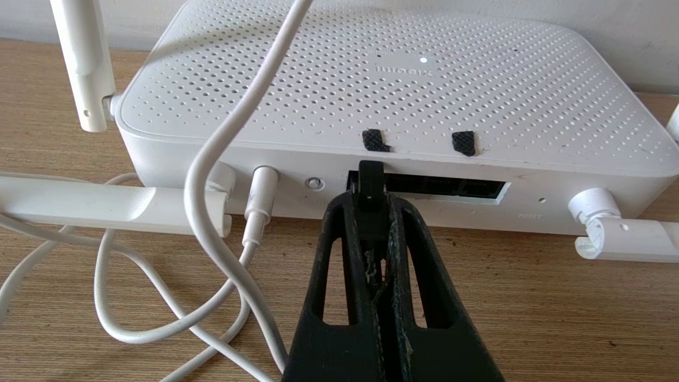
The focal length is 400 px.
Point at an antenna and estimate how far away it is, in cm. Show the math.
Location: (89, 82)
Edge pixels: (66, 66), (109, 57)
Size in the image = √((109 - 66)² + (66 - 57)²) = 44 px
Physical size ≈ 1.5 cm
Distance = focal length × physical size / size in the image = 400 × 1.5 / 44 = 13.6 cm
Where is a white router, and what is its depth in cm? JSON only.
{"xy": [519, 143], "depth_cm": 13.8}
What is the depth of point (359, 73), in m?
0.15
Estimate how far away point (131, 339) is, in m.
0.11
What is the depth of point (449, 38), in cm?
17.3
